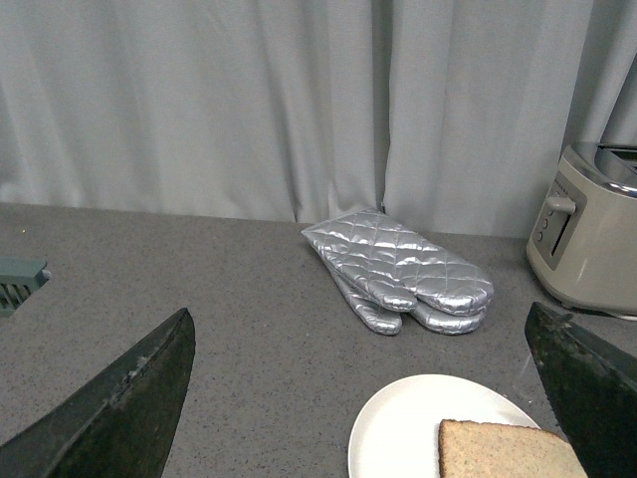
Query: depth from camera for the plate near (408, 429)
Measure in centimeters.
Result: about 38.3 cm
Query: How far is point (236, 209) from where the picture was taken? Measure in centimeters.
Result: about 71.2 cm
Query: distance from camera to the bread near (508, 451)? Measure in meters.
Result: about 0.352 m
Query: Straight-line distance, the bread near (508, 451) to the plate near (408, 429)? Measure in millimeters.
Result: about 88 mm
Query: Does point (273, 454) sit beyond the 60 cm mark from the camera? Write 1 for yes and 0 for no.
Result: 0
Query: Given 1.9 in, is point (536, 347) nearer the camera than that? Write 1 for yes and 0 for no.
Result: 0
